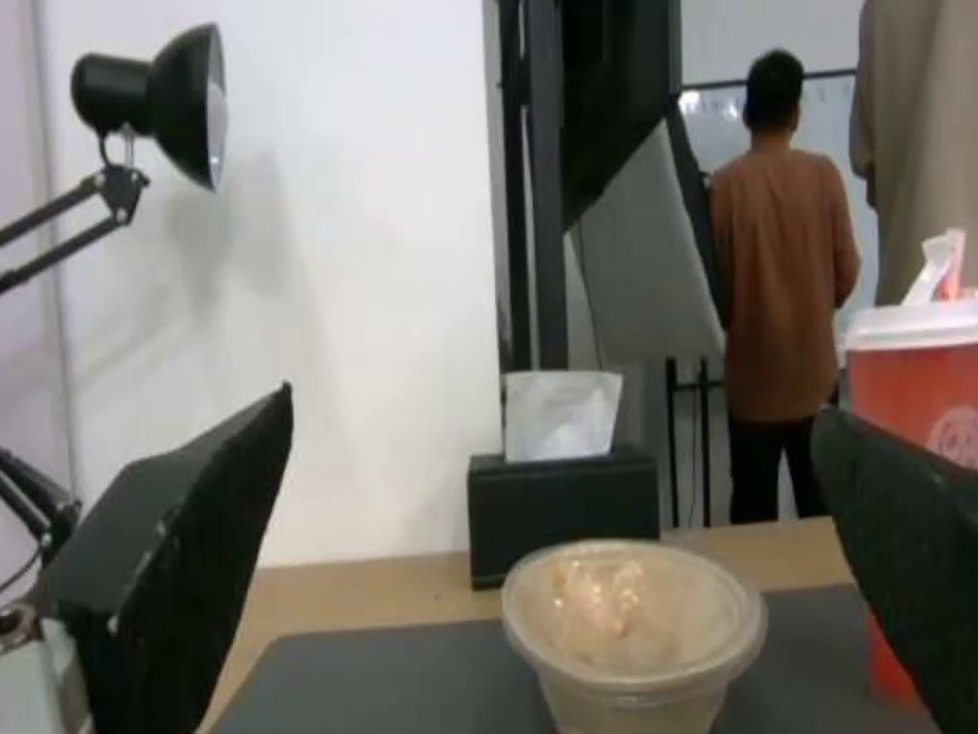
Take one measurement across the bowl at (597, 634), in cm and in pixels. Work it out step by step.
Physical size: about 14.6 cm
Opposite edges: (505, 581), (720, 707)
Size in the image = sqrt((720 - 505)^2 + (707 - 581)^2) = 249 px
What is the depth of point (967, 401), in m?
0.39
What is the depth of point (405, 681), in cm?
50.6
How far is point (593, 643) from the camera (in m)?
0.47
